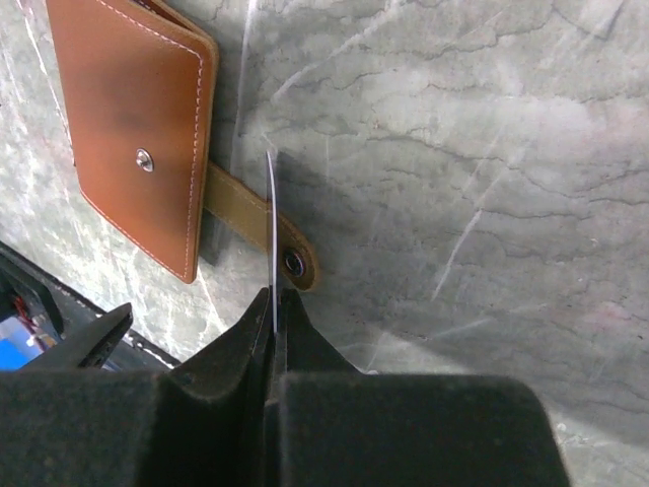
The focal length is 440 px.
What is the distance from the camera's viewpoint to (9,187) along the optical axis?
30.6 cm

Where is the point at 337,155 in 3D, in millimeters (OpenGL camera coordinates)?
(3, 24, -120)

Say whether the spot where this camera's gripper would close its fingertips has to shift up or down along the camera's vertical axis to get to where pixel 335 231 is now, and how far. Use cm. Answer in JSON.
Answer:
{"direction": "up", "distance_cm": 2.2}

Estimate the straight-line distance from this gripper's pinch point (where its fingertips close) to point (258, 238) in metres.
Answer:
0.023

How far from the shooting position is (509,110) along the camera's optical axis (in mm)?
90

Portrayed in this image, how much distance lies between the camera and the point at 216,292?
197 millimetres

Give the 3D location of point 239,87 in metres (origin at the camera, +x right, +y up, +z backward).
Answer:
(-0.025, 0.046, -0.128)

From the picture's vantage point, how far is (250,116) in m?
0.131

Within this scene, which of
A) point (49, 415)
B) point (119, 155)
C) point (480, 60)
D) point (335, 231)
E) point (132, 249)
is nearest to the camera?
point (49, 415)

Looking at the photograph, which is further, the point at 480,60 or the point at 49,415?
the point at 480,60

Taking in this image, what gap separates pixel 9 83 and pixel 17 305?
283mm

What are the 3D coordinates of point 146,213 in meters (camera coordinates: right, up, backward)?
(-0.071, 0.012, -0.171)

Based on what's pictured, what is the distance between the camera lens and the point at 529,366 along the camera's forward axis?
0.386 ft

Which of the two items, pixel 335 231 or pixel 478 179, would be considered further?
pixel 335 231

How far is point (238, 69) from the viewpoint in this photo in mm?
125

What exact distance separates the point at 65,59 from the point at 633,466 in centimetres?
21.2

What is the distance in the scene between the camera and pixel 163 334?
261 mm

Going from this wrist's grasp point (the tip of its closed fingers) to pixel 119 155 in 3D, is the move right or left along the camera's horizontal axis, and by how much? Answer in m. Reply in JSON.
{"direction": "left", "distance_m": 0.063}

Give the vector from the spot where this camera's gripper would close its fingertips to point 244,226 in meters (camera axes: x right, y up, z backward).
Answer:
(-0.014, 0.024, -0.008)

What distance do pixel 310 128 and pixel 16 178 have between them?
264mm

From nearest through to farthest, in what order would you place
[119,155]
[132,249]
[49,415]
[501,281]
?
[49,415] < [501,281] < [119,155] < [132,249]

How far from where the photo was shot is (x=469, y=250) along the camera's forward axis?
11.1cm

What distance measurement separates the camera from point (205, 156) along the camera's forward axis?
0.138 m

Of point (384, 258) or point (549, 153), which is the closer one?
point (549, 153)

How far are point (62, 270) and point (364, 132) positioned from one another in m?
0.306

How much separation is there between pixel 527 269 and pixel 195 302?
159 millimetres

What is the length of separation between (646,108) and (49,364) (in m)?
0.174
